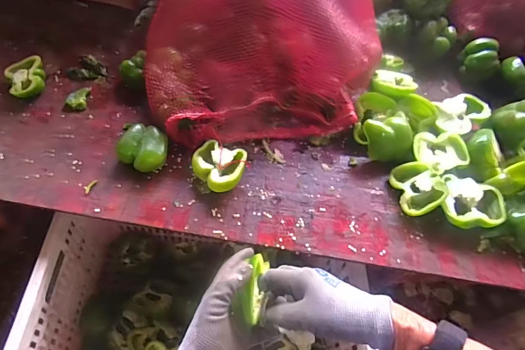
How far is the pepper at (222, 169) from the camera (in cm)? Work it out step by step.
Opposite edges: (191, 163), (246, 163)
Real size ≈ 8.5 cm
Size in pixels = 246 - 191 = 55 px
Focal length ≈ 360 px
Depth = focal length · real size / size in pixels = 360 · 8.5 / 55 = 55.6 cm
